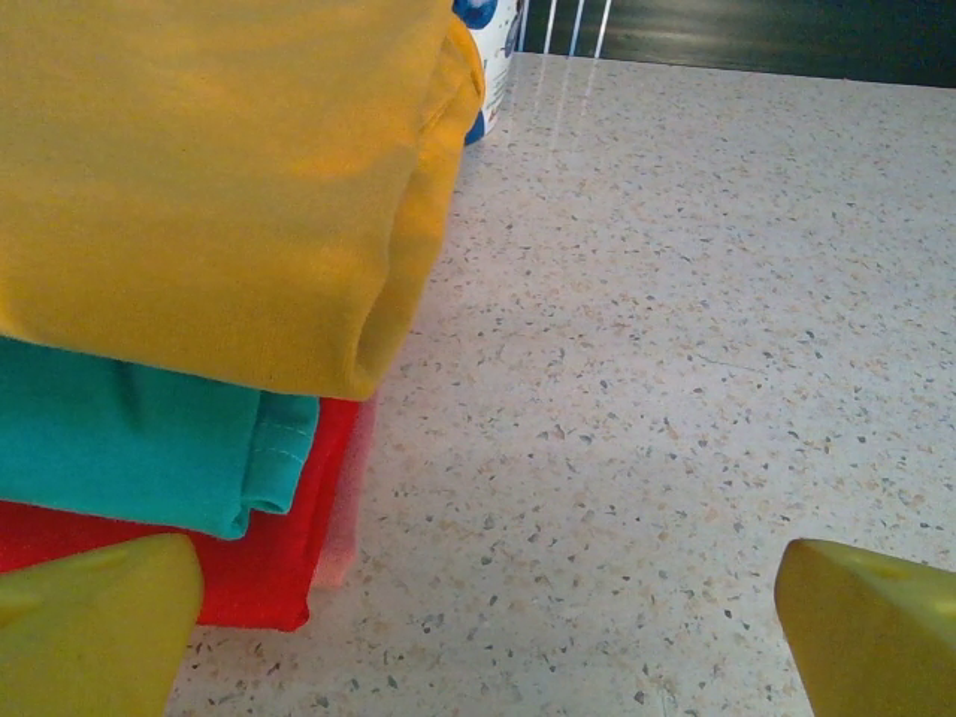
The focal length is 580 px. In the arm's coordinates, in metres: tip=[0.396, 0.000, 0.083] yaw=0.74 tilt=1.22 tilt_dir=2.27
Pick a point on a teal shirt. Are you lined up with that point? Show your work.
Teal shirt: at (136, 441)
Spot straight below the gripper: (455, 687)
Gap right in the image ≈ -0.068 m
Gap up in the image ≈ 0.027 m
Image right, in the arm's axes = (cos(yaw), sin(yaw)) = (cos(0.74), sin(0.74)) = (0.738, 0.674)
Image up, in the arm's axes = (-sin(yaw), cos(yaw)) = (-0.674, 0.738)
Move = gap right × image right + gap up × image up = -0.068 × (0.738, 0.674) + 0.027 × (-0.674, 0.738) = (-0.068, -0.026) m
Goal = tip + move = (0.396, 0.000) + (-0.068, -0.026) = (0.328, -0.026) m
Distance to move = √((-0.068)² + (-0.026)²) = 0.073 m
Lined up (within 0.02 m)? 0.073 ≥ 0.02, so no
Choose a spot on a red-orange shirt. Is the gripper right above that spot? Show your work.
Red-orange shirt: at (283, 547)
Spot straight below the gripper: (455, 687)
Gap right in the image ≈ -0.042 m
Gap up in the image ≈ 0.019 m
Image right, in the arm's axes = (cos(yaw), sin(yaw)) = (cos(0.74), sin(0.74)) = (0.738, 0.674)
Image up, in the arm's axes = (-sin(yaw), cos(yaw)) = (-0.674, 0.738)
Move = gap right × image right + gap up × image up = -0.042 × (0.738, 0.674) + 0.019 × (-0.674, 0.738) = (-0.044, -0.014) m
Goal = tip + move = (0.396, 0.000) + (-0.044, -0.014) = (0.352, -0.014) m
Distance to move = √((-0.044)² + (-0.014)²) = 0.046 m
Lined up (within 0.02 m)? 0.046 ≥ 0.02, so no
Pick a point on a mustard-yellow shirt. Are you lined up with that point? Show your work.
Mustard-yellow shirt: at (209, 163)
Spot straight below the gripper: (455, 687)
Gap right in the image ≈ -0.056 m
Gap up in the image ≈ 0.062 m
Image right, in the arm's axes = (cos(yaw), sin(yaw)) = (cos(0.74), sin(0.74)) = (0.738, 0.674)
Image up, in the arm's axes = (-sin(yaw), cos(yaw)) = (-0.674, 0.738)
Move = gap right × image right + gap up × image up = -0.056 × (0.738, 0.674) + 0.062 × (-0.674, 0.738) = (-0.083, 0.008) m
Goal = tip + move = (0.396, 0.000) + (-0.083, 0.008) = (0.313, 0.008) m
Distance to move = √((-0.083)² + 0.008²) = 0.083 m
Lined up (within 0.02 m)? 0.083 ≥ 0.02, so no
